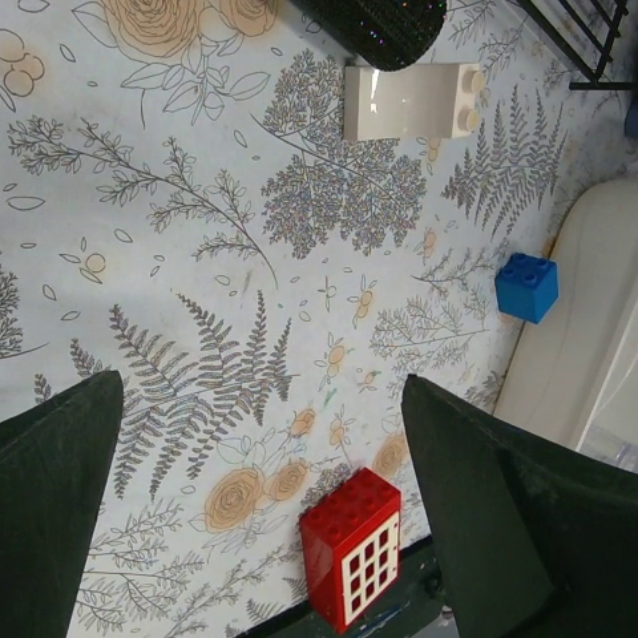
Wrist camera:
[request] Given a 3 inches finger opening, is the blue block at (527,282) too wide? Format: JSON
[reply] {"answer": false}
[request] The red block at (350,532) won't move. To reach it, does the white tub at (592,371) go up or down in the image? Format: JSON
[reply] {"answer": "down"}
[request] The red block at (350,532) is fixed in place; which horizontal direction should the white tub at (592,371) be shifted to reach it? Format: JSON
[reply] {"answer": "left"}
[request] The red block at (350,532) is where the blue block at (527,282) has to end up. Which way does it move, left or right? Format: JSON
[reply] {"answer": "left"}
